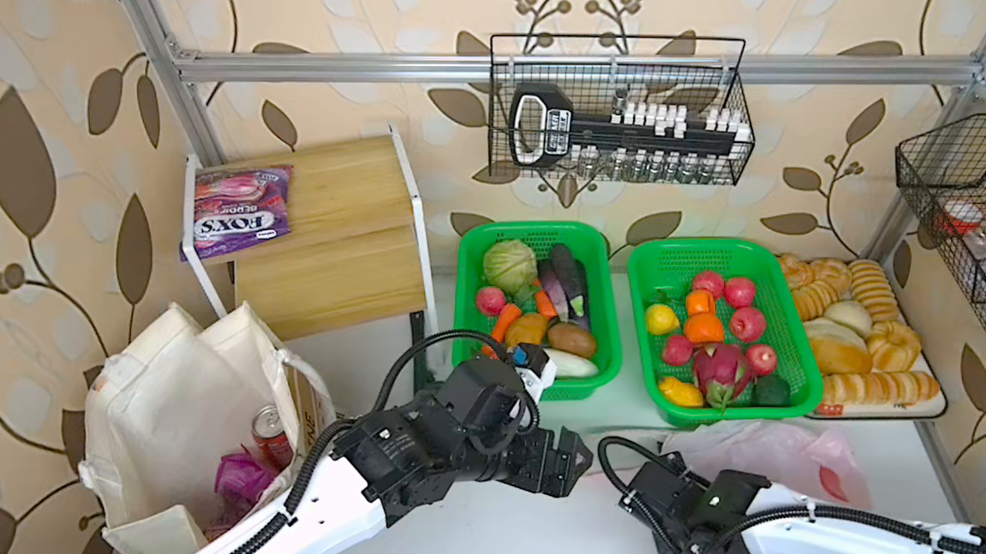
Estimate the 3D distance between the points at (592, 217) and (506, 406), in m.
0.687
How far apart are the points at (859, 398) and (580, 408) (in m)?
0.448
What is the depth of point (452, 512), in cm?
93.0
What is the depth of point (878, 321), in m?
1.088
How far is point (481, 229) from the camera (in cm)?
116.7
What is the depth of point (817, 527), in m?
0.537
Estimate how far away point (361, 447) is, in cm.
50.9
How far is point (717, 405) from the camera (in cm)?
90.3
